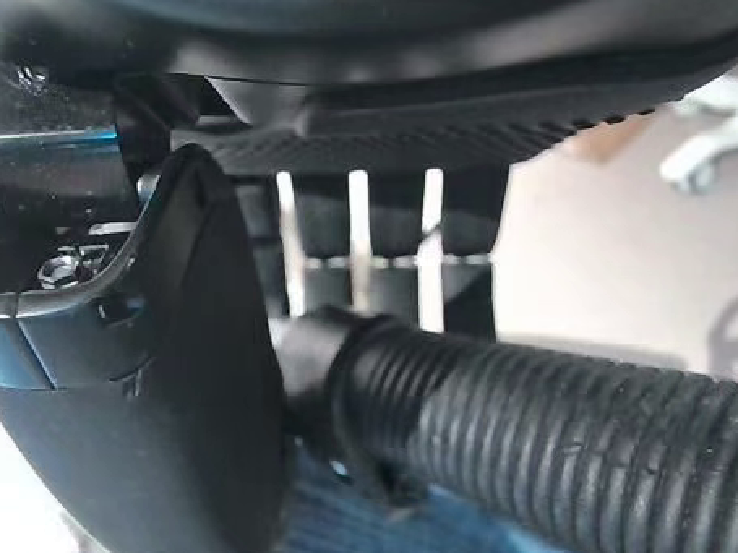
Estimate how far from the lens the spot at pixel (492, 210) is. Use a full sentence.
The distance between the lens and the spot at pixel (492, 210) is 12.7 cm.
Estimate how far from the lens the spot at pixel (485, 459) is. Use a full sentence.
The distance between the lens and the spot at pixel (485, 459) is 8.3 cm.
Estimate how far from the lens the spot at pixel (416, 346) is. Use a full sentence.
The distance between the lens and the spot at pixel (416, 346) is 9.5 cm.
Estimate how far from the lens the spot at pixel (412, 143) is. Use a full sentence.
The distance between the lens and the spot at pixel (412, 143) is 8.4 cm.
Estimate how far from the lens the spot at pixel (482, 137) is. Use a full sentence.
The distance between the lens and the spot at pixel (482, 137) is 7.9 cm.
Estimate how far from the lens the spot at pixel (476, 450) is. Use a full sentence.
The distance between the lens and the spot at pixel (476, 450) is 8.4 cm.
